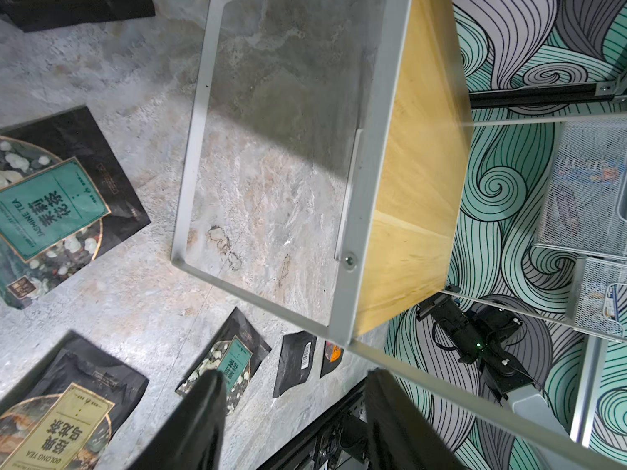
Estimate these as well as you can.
**How far is the jasmine bag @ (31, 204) from my fingertips? Use centimeters. A rough figure will do. Tell me briefly.**
About 17 cm straight-line.

